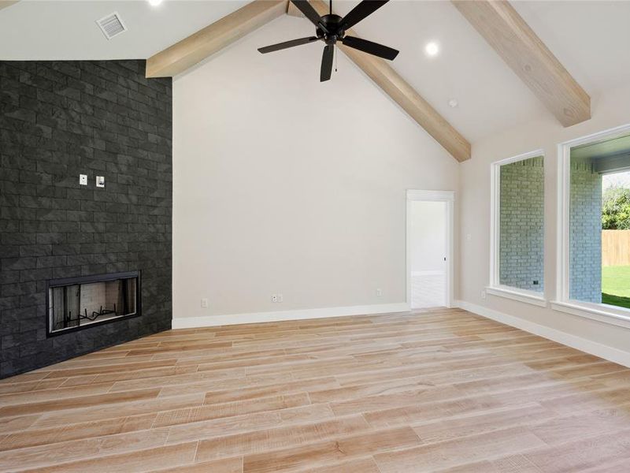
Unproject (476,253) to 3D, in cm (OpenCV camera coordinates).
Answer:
(273, 28, 507)

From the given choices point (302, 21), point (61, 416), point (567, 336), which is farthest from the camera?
point (302, 21)

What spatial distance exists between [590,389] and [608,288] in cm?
147

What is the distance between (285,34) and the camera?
455 centimetres

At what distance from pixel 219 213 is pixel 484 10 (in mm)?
3924

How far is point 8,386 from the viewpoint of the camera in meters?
2.65

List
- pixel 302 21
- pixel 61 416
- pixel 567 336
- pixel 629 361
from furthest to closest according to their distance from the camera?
pixel 302 21 → pixel 567 336 → pixel 629 361 → pixel 61 416

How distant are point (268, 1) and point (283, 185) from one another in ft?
7.87

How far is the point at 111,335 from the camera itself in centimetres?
359

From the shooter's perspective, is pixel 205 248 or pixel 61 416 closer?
pixel 61 416

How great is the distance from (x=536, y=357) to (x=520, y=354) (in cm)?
15

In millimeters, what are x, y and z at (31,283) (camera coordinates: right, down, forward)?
(-2751, 454, 2932)

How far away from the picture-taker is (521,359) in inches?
127

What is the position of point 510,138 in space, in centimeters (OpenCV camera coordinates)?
(288, -145, 442)

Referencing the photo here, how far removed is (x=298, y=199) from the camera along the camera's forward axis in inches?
184

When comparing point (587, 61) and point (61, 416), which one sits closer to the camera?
point (61, 416)

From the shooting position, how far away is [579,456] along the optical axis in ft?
5.95

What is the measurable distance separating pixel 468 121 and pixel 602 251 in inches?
100

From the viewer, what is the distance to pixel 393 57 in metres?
2.96

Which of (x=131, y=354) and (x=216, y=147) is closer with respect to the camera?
(x=131, y=354)

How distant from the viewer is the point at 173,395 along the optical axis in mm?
2509

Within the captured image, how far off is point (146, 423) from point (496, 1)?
4855 mm

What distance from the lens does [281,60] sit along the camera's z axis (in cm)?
456
